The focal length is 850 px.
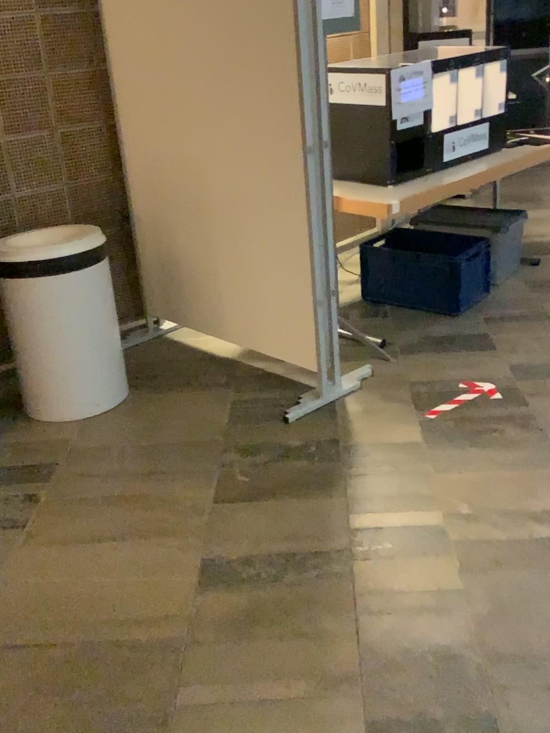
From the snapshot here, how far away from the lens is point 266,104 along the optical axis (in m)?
3.16

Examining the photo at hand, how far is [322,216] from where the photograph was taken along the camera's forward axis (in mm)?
3271

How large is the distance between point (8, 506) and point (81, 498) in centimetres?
24

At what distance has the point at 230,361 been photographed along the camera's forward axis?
3.97m

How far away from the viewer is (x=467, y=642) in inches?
86.6

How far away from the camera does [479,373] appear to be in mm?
3649

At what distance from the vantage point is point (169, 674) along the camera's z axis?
2.20m

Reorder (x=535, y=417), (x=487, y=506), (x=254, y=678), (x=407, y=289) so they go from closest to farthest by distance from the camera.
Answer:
(x=254, y=678) < (x=487, y=506) < (x=535, y=417) < (x=407, y=289)

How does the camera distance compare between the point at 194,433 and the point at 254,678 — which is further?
the point at 194,433

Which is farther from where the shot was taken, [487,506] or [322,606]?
[487,506]

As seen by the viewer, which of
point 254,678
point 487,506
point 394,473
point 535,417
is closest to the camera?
point 254,678

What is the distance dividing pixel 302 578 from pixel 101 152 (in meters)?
2.44

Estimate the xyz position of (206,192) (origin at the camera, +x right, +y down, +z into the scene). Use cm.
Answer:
(-29, -74, 362)

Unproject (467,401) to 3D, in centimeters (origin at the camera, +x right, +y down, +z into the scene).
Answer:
(77, 14, 341)

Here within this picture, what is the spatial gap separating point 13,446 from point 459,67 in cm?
273

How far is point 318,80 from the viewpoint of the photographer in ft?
10.2

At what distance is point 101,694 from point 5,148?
2.50 m

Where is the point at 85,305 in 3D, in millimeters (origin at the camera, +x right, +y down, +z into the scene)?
(-761, -248, 3436)

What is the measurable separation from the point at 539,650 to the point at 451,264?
2.61 metres

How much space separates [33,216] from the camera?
391 centimetres

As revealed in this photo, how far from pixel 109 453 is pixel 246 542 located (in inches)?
33.1

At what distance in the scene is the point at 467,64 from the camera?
4143 millimetres
